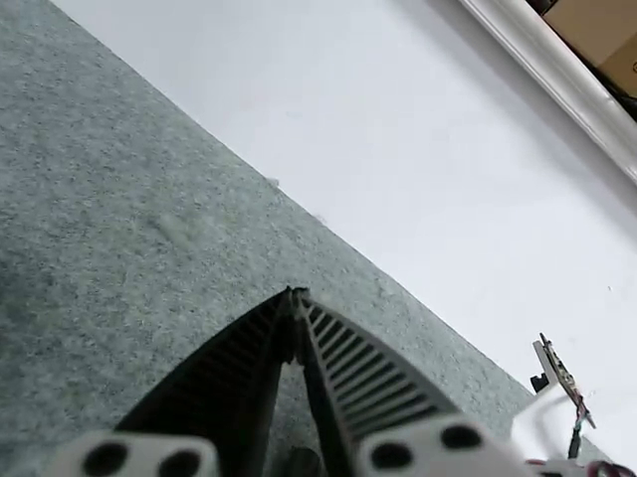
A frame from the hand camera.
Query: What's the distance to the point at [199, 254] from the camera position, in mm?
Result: About 315mm.
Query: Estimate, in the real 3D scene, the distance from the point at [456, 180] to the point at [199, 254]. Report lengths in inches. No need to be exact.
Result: About 10in.
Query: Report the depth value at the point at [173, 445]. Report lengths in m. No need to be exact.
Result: About 0.07m.
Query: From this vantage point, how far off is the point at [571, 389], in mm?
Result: About 239mm.
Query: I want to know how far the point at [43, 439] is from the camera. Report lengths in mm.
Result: About 178mm.
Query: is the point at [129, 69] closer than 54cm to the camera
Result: Yes.
